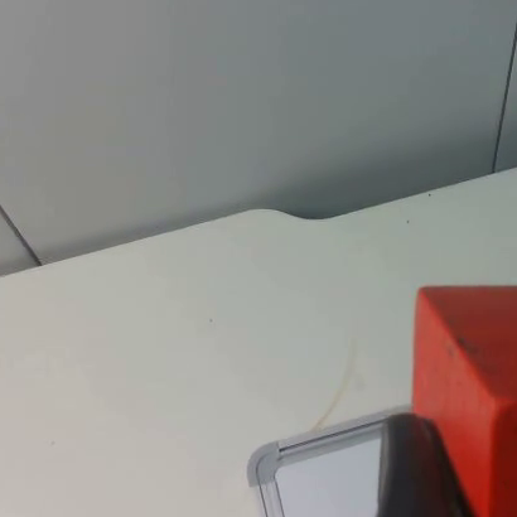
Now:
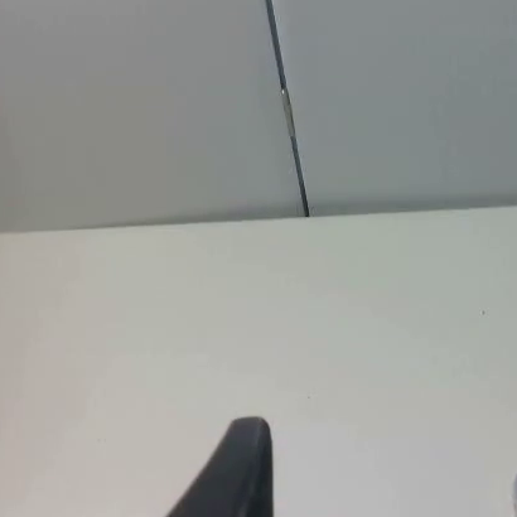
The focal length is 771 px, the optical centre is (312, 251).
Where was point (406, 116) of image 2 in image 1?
[93, 151]
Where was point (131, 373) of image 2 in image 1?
out of view
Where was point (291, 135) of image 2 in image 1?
out of view
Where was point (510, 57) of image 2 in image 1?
[164, 81]
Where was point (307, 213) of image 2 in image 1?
[37, 261]
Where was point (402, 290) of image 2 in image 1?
[134, 316]
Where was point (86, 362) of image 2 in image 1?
out of view
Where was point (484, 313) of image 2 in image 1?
[211, 320]
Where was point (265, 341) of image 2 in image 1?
[1, 397]
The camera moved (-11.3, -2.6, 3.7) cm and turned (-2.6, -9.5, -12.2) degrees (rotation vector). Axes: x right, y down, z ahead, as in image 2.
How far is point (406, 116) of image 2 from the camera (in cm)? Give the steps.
Match in image 1: (93, 151)
Lens distortion: small
Corrected for the turn = (93, 151) rotated by (2.6, 9.5, 12.2) degrees = (253, 89)
Disparity in x = 253 − 406 = -153 px
Pixels from centre = 253 − 312 = -59 px
Depth = (focal length × move right − pixels from centre × move ahead) ÷ disparity = (771 × (-11.3) − (-59) × 3.7) ÷ (-153) = (-8712.3 − (-218.3)) ÷ (-153) = -8494 ÷ (-153) = 55.5 cm
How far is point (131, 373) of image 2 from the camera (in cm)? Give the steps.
Match in image 1: out of view, so can't triangulate
Depth by eye ≈ 57.6 cm
